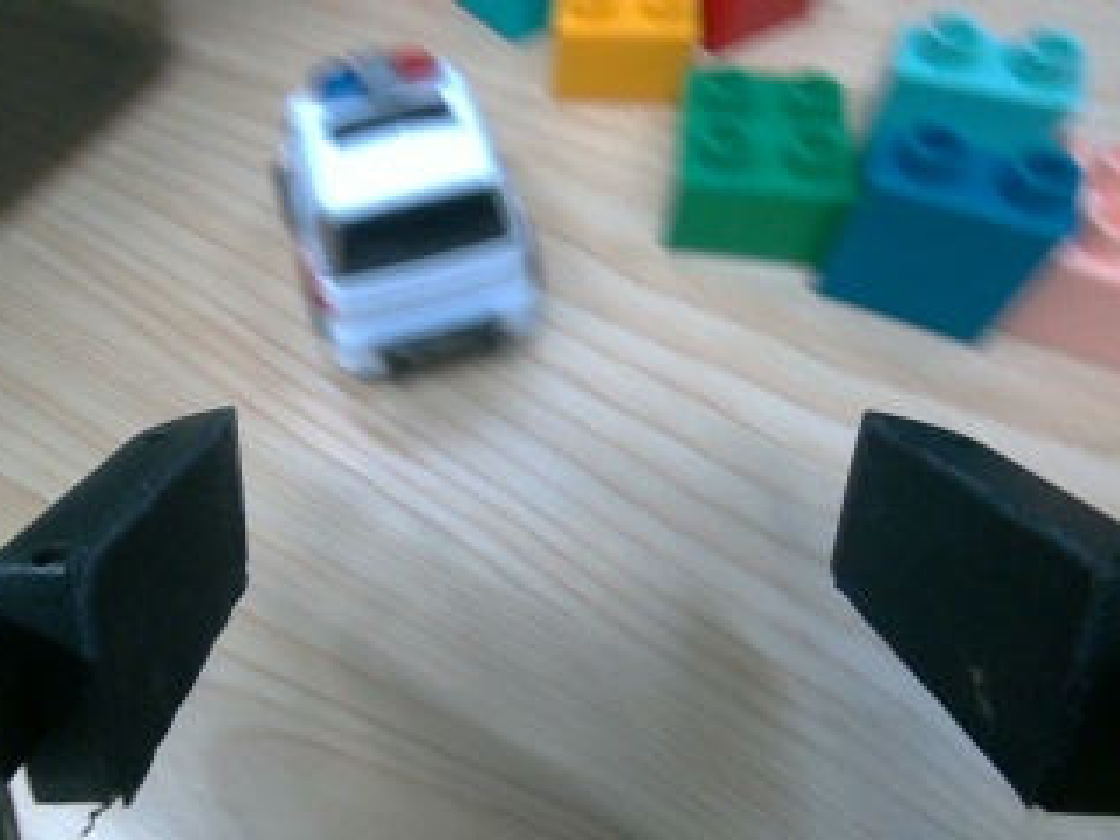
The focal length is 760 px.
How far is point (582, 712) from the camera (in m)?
0.111
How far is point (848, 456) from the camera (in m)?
0.131
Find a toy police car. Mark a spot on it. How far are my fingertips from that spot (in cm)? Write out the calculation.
Where the fingertips would meet: at (524, 463), depth ≈ 11.2 cm
Toy police car: at (407, 208), depth ≈ 12.0 cm
Ahead = object depth − fingertip depth = 12.0 − 11.2 = 0.8 cm
Right of the fingertips ≈ -1.8 cm
Down from the fingertips ≈ -4.0 cm
Total distance = √(ahead² + right² + down²) = √(0.8² + (-1.8)² + (-4.0)²) = 4.5 cm
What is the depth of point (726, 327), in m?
0.146
